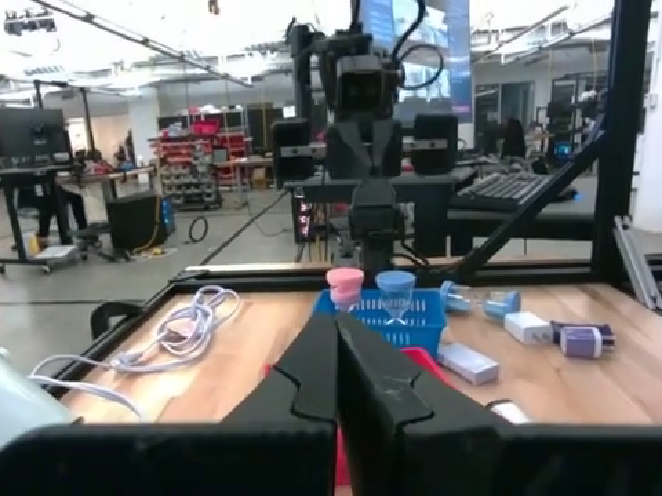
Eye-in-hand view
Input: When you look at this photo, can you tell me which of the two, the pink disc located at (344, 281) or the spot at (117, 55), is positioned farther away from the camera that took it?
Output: the spot at (117, 55)
